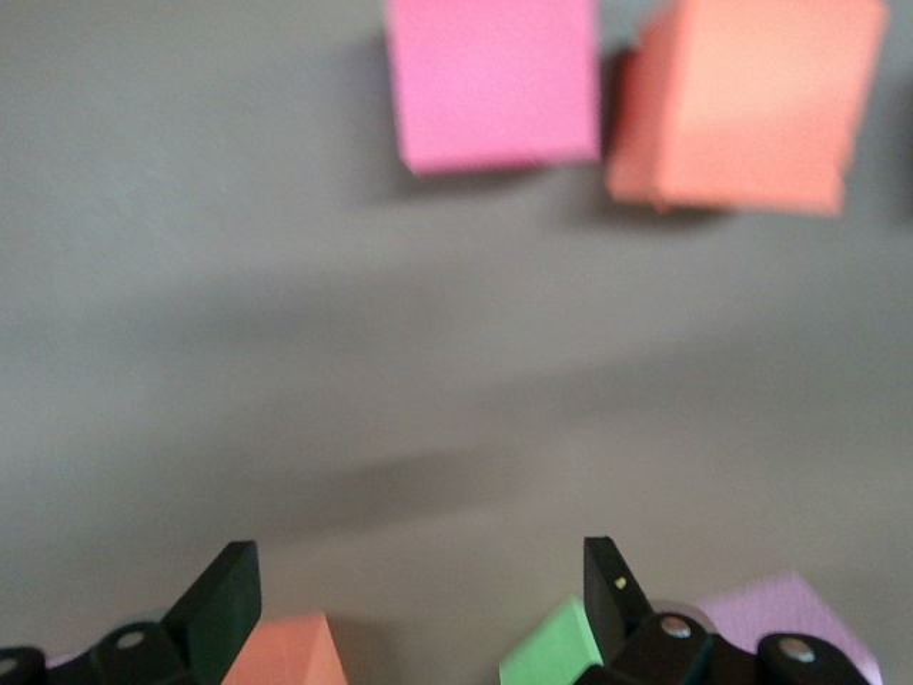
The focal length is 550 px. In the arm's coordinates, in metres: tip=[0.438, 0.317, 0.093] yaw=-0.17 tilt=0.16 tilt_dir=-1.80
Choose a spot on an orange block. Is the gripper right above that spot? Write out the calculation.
Orange block: pixel (746, 92)
Spot straight below the gripper: (436, 417)
Offset right in the image: about 0.100 m
Offset up in the image: about 0.130 m
Image right, in the arm's axes = (cos(yaw), sin(yaw)) = (cos(-0.17), sin(-0.17)) = (0.986, -0.169)
Image up, in the arm's axes = (-sin(yaw), cos(yaw)) = (0.169, 0.986)
Move = offset right * image right + offset up * image up = 0.100 * (0.986, -0.169) + 0.130 * (0.169, 0.986) = (0.121, 0.111) m
Goal = tip + move = (0.438, 0.317) + (0.121, 0.111) = (0.559, 0.428) m
Length of the move = sqrt(0.121^2 + 0.111^2) = 0.164 m
Lined up (within 0.02 m)? 0.164 >= 0.02, so no
